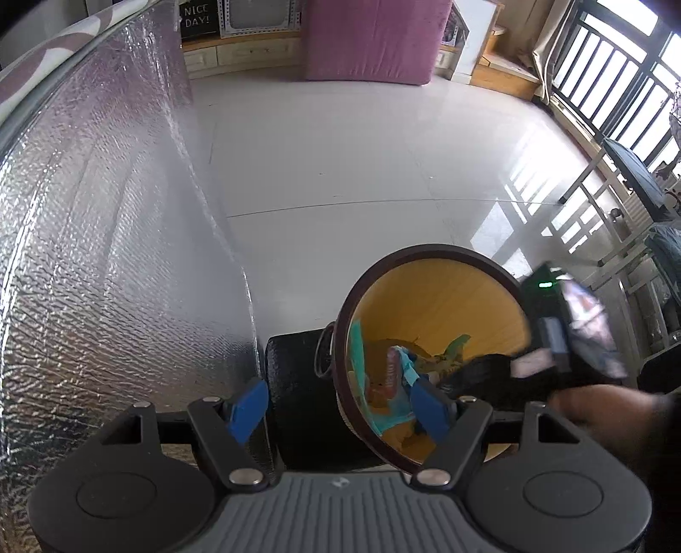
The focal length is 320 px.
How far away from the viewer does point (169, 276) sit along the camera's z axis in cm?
20.0

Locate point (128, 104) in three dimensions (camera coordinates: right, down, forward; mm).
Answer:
(-125, -122, 125)

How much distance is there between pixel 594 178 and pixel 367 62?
1560 millimetres

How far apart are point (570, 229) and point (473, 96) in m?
1.068

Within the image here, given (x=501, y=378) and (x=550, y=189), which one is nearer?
(x=501, y=378)

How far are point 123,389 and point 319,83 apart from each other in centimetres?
172.6

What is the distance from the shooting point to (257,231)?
926 mm

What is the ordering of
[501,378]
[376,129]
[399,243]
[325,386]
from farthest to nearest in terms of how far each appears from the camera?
[376,129] → [399,243] → [325,386] → [501,378]

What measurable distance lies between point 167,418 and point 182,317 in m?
0.147

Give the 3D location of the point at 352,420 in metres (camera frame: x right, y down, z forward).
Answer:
(0.010, 0.093, 0.261)

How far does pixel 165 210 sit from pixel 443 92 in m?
1.904

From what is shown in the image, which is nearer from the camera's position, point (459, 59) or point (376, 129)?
point (376, 129)

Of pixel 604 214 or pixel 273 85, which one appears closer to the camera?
pixel 604 214

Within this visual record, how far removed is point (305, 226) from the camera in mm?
950

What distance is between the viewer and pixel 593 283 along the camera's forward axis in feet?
3.213

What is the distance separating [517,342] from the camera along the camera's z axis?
342mm

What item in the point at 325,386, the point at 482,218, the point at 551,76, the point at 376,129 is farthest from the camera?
the point at 551,76

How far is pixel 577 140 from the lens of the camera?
1.545 m

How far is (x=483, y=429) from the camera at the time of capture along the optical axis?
3.00 inches

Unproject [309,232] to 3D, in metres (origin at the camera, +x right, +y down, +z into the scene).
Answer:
(-0.096, -0.242, 0.944)

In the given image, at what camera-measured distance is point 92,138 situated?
0.096 meters

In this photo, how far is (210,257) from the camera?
312 millimetres

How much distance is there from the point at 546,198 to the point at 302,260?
118.2 cm
